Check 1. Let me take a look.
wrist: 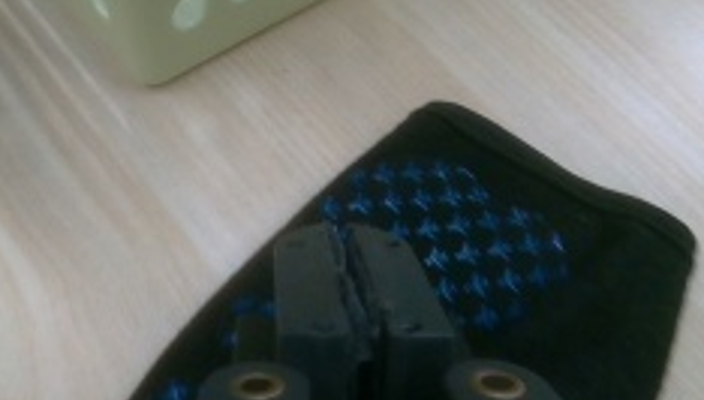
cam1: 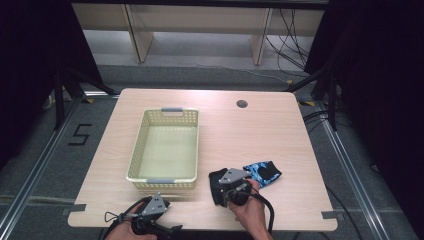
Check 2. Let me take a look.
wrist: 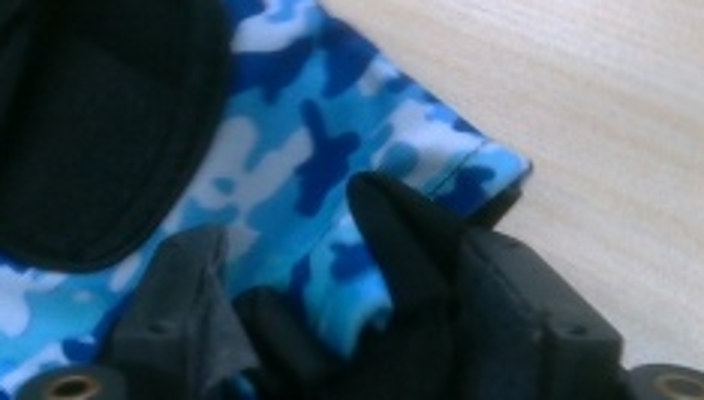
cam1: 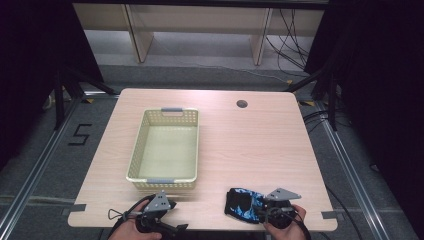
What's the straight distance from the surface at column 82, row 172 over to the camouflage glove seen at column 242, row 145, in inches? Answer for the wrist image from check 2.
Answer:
1.1 in
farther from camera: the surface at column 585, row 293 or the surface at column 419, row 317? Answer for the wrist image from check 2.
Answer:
The surface at column 585, row 293
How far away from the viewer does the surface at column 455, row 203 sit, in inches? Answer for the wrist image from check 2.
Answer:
4.0 in
